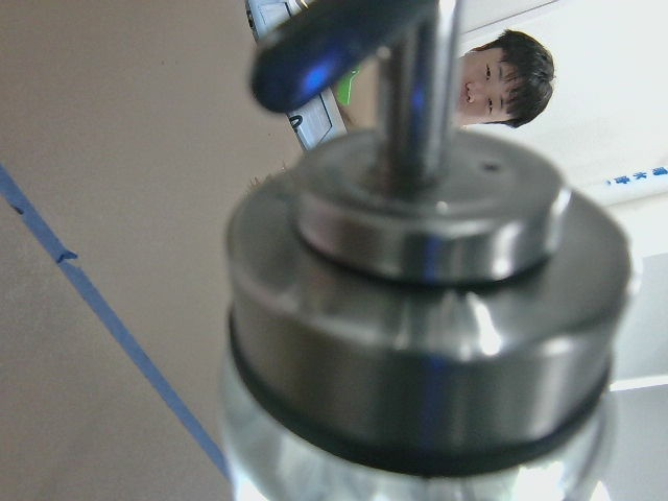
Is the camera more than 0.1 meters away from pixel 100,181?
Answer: yes
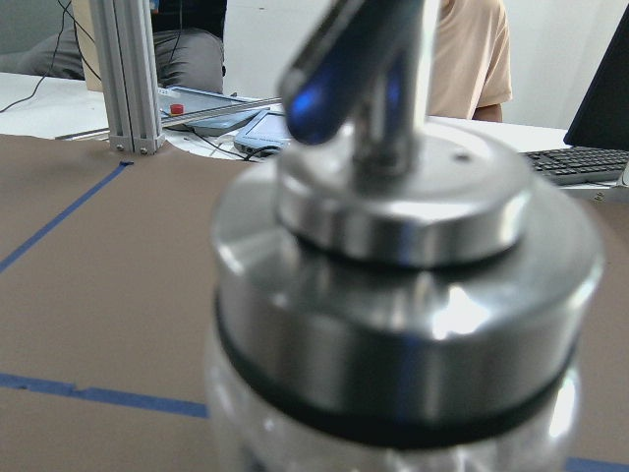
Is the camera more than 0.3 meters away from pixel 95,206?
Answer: yes
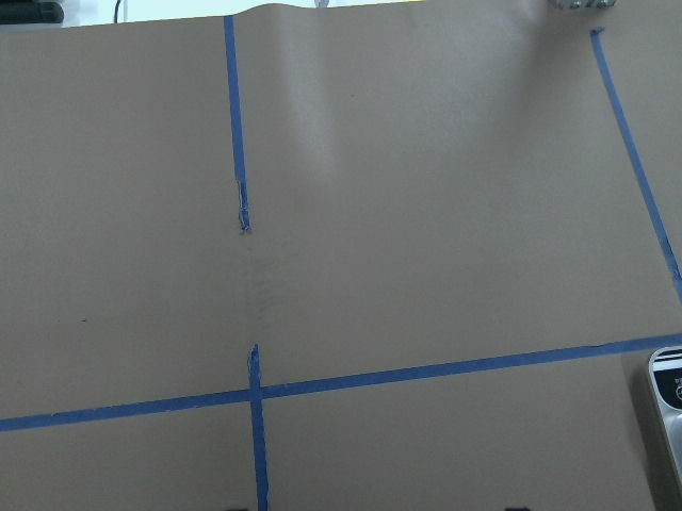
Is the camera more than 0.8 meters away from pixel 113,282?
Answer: no
